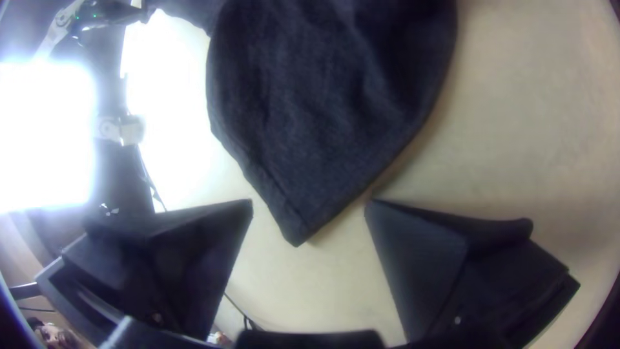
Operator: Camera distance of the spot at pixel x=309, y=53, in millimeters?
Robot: 119 mm
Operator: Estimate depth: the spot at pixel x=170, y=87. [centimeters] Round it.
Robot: 26 cm
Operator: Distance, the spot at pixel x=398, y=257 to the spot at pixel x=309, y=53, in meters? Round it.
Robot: 0.11 m
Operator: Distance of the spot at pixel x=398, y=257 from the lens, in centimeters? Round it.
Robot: 8 cm
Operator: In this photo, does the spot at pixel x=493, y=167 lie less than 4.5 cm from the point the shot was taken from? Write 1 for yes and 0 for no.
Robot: 0
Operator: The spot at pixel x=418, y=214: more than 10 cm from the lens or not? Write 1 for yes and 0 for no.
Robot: 0
